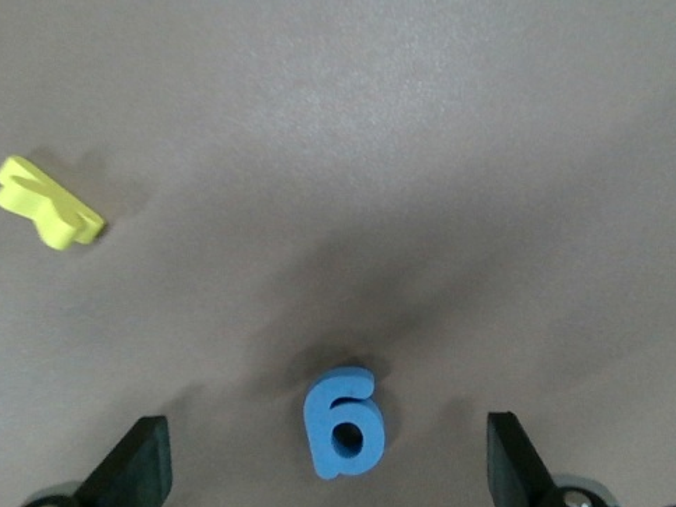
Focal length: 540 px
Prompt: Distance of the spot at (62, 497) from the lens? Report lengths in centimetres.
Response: 11.4 centimetres

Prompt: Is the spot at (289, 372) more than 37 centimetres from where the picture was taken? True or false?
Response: false

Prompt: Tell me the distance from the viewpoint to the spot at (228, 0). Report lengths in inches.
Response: 6.2 inches

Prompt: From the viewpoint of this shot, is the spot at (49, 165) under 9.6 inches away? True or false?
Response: true

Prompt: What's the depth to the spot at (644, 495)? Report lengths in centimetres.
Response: 17.7 centimetres

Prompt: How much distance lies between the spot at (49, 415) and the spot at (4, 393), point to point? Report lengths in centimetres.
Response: 1.6 centimetres

